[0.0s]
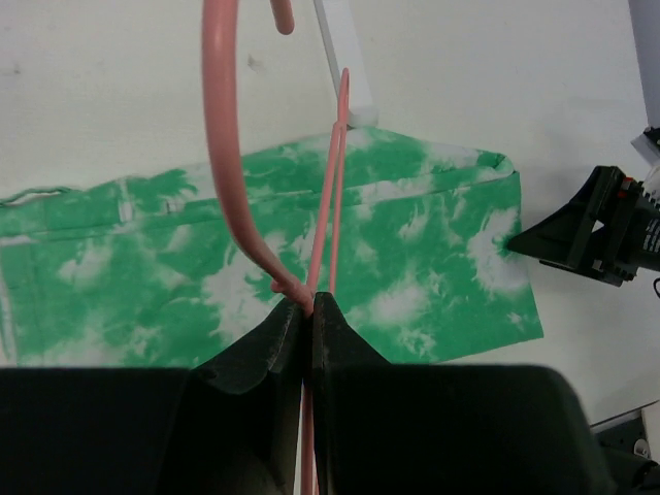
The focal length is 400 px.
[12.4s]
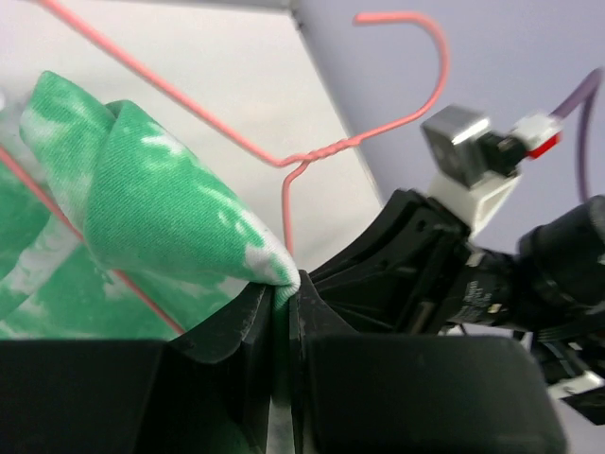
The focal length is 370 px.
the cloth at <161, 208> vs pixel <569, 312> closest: the cloth at <161, 208>
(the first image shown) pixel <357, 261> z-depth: 37 cm
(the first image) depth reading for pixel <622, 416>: 53 cm
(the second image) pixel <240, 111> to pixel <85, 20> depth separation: 11 cm
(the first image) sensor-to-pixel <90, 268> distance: 29 cm
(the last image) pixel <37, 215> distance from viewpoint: 35 cm
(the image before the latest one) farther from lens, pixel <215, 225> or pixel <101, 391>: pixel <215, 225>
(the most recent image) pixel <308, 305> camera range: 10 cm
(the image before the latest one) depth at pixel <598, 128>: 57 cm
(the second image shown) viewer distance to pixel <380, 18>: 66 cm
